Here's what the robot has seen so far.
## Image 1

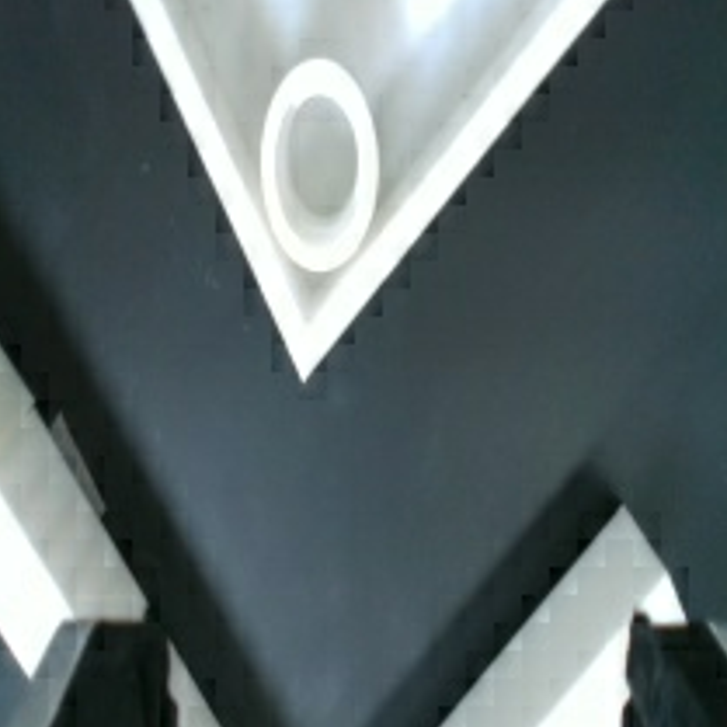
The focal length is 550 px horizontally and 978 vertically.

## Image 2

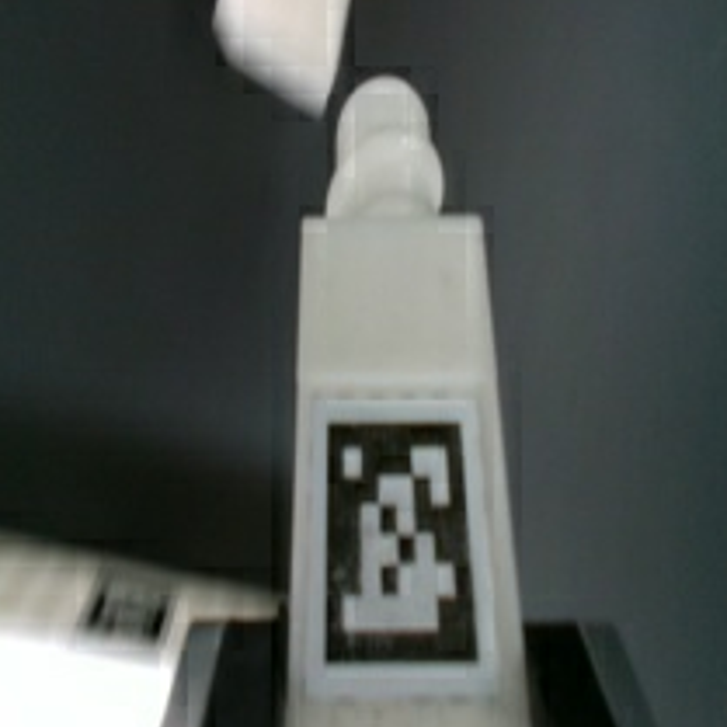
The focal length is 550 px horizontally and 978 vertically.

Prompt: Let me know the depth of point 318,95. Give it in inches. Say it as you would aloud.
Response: six inches

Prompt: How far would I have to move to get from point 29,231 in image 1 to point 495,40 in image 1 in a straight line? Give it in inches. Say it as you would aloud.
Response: six inches

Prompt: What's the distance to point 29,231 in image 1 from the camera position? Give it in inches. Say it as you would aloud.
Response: seven inches

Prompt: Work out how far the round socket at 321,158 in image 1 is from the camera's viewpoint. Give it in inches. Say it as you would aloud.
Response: seven inches

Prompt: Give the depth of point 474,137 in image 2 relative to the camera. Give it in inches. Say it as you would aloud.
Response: seven inches

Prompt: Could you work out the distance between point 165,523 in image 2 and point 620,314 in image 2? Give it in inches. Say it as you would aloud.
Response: six inches

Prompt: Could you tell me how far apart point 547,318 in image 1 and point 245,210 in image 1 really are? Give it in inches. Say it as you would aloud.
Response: four inches

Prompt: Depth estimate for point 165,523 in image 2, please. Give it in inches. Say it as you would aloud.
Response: seven inches

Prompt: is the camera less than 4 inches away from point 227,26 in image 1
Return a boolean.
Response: false

